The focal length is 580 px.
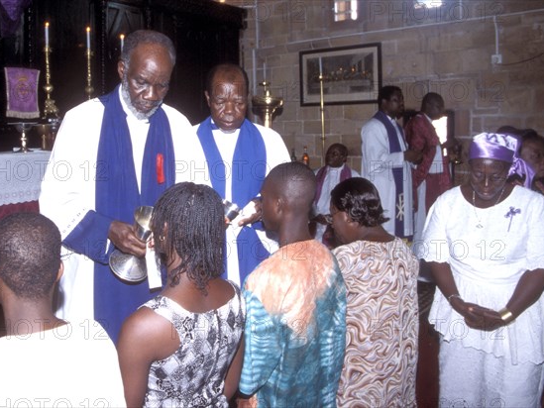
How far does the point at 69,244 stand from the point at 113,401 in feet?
3.73

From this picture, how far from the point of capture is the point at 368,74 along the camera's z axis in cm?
874

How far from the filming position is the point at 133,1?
8012 mm

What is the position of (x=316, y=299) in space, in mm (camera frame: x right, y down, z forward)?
(163, 350, 2106)

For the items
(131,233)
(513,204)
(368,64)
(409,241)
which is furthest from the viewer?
(368,64)

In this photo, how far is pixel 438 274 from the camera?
2.93 meters

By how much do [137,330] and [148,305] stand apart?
0.09 m

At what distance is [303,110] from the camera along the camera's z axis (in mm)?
9550

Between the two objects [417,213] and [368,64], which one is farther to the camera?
[368,64]

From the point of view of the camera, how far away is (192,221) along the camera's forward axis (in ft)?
6.01

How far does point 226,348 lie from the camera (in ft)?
6.07

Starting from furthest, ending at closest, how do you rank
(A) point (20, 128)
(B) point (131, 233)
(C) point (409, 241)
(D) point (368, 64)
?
(D) point (368, 64)
(C) point (409, 241)
(A) point (20, 128)
(B) point (131, 233)

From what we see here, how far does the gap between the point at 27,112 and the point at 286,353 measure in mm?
4071

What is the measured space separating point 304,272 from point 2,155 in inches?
113

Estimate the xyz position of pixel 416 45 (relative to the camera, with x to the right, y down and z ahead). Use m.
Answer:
(2.08, -2.29, 8.29)

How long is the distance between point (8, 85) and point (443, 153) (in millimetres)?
5091

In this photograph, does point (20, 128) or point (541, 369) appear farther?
point (20, 128)

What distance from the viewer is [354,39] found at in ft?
29.1

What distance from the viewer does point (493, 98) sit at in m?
7.74

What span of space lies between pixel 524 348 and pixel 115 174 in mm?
2080

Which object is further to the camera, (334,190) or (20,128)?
(20,128)

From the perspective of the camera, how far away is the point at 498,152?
2747mm

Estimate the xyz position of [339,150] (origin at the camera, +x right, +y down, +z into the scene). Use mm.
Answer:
(889, -713, 7595)
